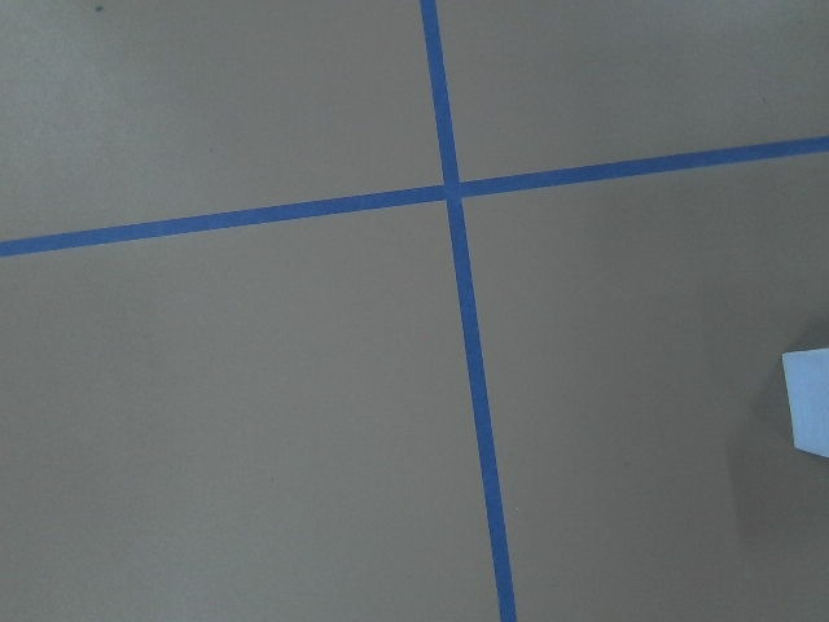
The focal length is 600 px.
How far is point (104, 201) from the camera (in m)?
0.396
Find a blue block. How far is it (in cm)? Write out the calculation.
Pixel: (807, 368)
Edges: (805, 351), (805, 450)
Apparent size = 450 - 351 = 99 px
Actual size ≈ 6.1 cm
Depth = focal length · actual size / apparent size = 600 · 6.1 / 99 = 37.0 cm
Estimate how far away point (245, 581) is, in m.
0.381
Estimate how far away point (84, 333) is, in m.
0.392
